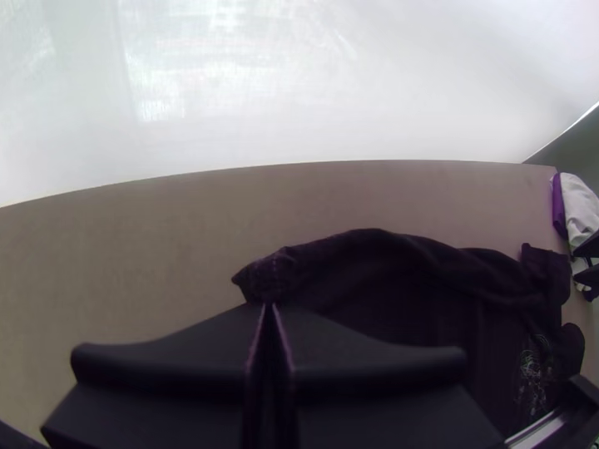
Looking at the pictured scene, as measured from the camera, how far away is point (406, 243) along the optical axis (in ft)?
0.78

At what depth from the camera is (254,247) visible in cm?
21.6

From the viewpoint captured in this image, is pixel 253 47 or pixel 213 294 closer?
pixel 213 294

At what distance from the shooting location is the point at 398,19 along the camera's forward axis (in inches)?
10.68

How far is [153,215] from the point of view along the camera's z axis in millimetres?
200

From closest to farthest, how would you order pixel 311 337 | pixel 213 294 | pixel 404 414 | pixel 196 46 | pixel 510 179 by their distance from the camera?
1. pixel 404 414
2. pixel 311 337
3. pixel 213 294
4. pixel 196 46
5. pixel 510 179

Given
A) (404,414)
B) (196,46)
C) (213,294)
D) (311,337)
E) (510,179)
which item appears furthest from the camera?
(510,179)

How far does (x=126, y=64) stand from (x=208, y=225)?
0.21m

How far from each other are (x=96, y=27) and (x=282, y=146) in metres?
0.32

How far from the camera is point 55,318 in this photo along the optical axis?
14.7 centimetres

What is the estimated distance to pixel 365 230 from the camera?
0.23m

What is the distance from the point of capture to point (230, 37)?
0.25 metres

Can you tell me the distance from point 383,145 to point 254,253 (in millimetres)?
373

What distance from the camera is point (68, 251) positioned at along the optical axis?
0.17 metres

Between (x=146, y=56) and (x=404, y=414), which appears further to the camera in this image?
(x=146, y=56)

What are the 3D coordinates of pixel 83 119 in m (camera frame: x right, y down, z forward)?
(-0.263, -0.135, 0.264)

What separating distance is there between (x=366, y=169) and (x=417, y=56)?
0.21m

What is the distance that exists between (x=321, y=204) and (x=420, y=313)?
131 mm

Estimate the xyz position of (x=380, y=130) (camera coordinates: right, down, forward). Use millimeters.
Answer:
(140, -158, 457)

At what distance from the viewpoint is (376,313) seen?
0.716ft

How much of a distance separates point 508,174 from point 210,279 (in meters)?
0.49

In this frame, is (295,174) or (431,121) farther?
(431,121)

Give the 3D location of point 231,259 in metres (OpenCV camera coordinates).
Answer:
(-0.050, 0.026, 0.208)
